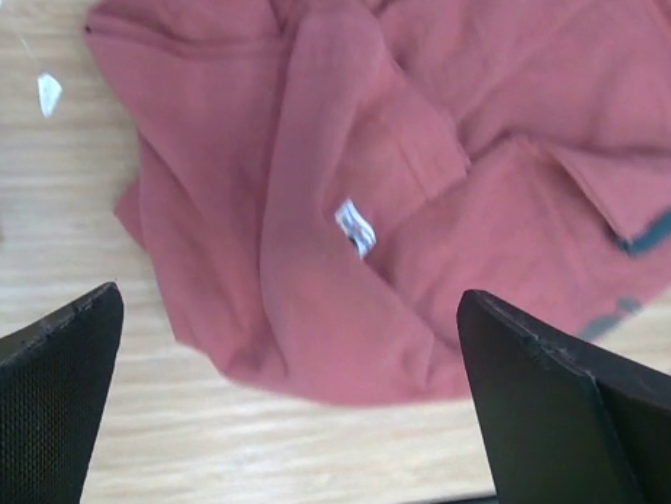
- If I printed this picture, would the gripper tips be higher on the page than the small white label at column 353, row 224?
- No.
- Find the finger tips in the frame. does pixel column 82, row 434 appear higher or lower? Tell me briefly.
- Pixel column 82, row 434 is lower in the frame.
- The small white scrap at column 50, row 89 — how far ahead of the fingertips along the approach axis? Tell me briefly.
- About 5 inches.
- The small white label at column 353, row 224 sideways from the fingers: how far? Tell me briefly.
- Close to 1 inch to the right.
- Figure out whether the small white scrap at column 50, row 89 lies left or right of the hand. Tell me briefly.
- Left, as far as I can tell.
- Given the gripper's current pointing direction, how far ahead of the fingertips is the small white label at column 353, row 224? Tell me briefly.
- About 3 inches, forward only.
